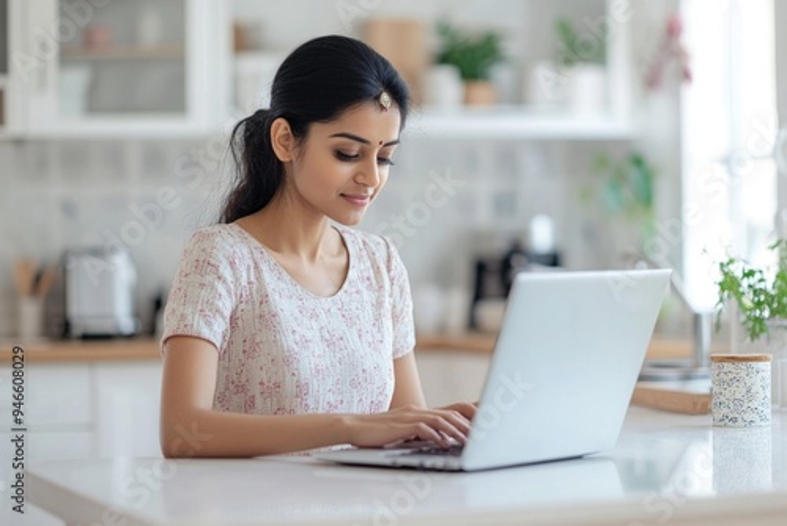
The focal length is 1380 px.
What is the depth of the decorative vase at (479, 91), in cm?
441.0
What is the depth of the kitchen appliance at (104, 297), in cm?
423.8
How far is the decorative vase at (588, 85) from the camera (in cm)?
444.5
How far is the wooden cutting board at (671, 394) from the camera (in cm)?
250.4
